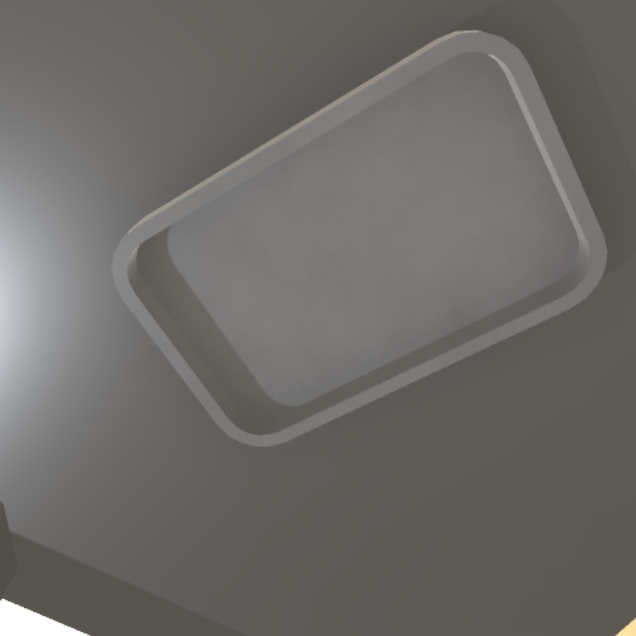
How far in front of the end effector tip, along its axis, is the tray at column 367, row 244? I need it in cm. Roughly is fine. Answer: 23 cm
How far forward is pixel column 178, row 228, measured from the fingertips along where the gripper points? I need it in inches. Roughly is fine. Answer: 9 in
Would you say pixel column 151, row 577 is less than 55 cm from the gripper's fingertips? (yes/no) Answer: yes
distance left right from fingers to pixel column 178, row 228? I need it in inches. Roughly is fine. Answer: 3 in left
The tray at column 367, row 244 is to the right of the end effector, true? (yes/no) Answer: yes
